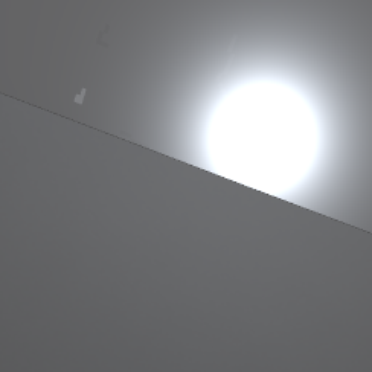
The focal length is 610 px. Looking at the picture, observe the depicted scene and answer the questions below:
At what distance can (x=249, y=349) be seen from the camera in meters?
0.096

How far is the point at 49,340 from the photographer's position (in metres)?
0.101

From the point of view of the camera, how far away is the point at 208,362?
0.098 metres

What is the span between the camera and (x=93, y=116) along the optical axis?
3.43 inches
